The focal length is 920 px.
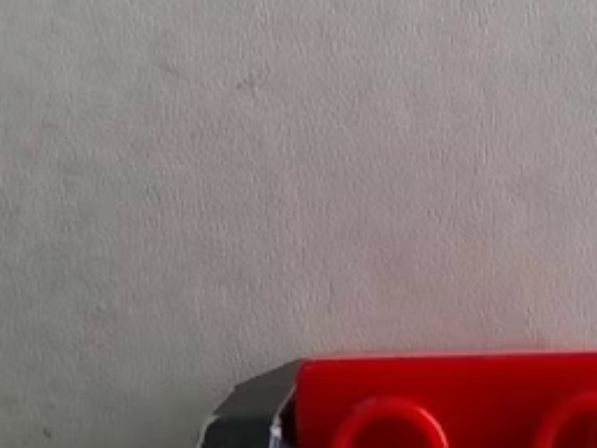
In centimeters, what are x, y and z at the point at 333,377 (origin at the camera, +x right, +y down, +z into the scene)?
(0.3, 1.3, 7.8)

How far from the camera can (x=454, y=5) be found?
0.362 ft

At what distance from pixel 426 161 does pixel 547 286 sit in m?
0.020

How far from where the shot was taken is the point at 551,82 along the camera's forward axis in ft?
0.355

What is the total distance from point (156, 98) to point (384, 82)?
2.7 centimetres

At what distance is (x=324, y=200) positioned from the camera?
0.107m

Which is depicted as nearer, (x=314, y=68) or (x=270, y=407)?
(x=270, y=407)

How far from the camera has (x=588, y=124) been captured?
0.107m

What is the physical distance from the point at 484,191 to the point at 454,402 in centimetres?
3.8

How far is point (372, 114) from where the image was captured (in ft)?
0.356

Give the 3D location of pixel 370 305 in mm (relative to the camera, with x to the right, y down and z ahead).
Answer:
(8, 9, 105)

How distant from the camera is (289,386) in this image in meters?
0.085

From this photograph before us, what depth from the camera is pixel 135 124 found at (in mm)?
110

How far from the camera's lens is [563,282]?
10.4cm

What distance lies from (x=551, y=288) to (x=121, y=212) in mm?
50

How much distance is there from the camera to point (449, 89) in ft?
0.356

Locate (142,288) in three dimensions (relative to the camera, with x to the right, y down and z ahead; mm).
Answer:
(-17, 8, 106)

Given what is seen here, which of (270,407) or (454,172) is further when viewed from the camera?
(454,172)

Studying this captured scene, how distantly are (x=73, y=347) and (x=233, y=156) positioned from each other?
2.8 cm

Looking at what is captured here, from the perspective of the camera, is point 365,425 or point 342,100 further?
point 342,100
